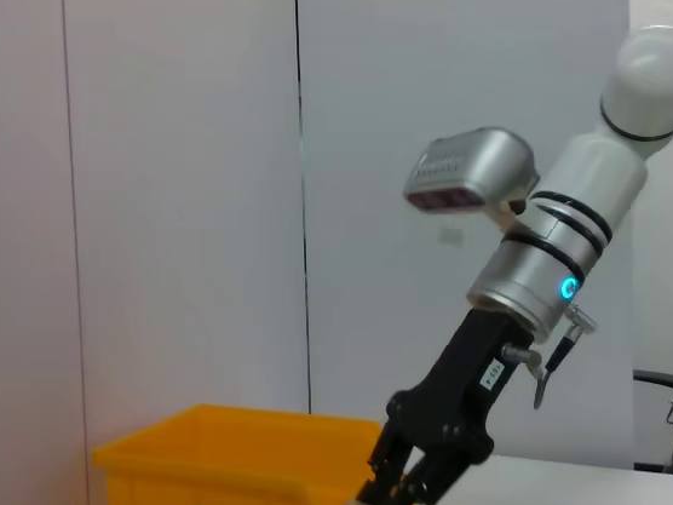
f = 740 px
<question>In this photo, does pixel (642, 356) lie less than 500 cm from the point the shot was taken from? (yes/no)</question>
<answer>yes</answer>
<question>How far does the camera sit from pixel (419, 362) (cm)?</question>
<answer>94.2</answer>
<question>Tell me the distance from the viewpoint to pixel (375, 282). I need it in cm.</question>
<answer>95.5</answer>
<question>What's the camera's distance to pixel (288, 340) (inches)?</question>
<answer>37.4</answer>
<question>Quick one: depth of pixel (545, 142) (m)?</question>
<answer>0.873</answer>
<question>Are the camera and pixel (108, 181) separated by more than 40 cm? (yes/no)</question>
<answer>yes</answer>
